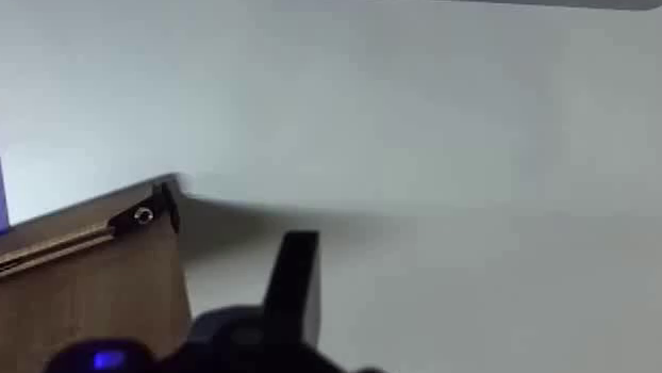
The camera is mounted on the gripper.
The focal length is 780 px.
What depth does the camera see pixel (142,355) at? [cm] 11.3 centimeters
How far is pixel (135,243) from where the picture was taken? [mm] 561 millimeters
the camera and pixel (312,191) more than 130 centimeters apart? nope
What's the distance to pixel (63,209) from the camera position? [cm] 59.9 centimeters
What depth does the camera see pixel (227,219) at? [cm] 62.5 centimeters
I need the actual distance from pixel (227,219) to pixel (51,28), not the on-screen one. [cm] 19.0 centimeters
